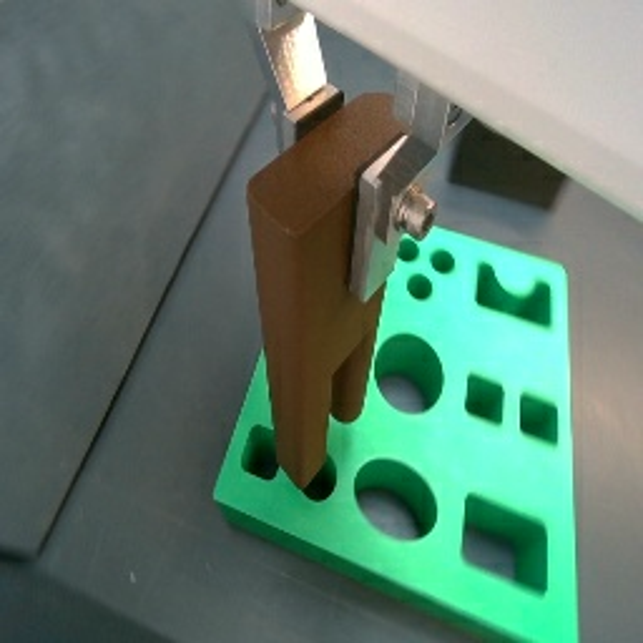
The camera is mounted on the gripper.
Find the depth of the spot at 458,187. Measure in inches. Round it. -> 18 inches
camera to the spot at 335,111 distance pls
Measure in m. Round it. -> 0.13 meters
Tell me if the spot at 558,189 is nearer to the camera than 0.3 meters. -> No
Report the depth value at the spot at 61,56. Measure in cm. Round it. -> 34 centimeters
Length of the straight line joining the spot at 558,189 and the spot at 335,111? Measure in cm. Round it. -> 39 centimeters
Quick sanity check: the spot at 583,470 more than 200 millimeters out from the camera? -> Yes
